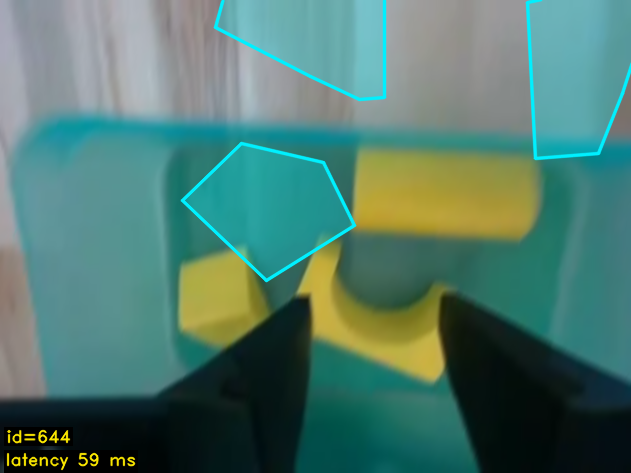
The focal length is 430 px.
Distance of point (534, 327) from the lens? I'd say 17.7 centimetres.
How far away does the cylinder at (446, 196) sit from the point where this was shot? Its depth is about 14.3 centimetres.
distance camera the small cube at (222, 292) About 17.1 centimetres from the camera.
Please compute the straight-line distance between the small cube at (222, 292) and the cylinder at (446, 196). 9.3 centimetres
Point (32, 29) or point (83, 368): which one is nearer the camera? Should be point (32, 29).
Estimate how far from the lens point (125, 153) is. Point (125, 153) sits about 17.7 centimetres away.
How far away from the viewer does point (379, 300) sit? Roughly 18.1 centimetres.
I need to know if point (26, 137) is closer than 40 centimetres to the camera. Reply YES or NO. YES.
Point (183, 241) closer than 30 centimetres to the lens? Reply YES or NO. YES.
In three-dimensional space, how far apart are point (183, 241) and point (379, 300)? It comes to 8.7 centimetres.
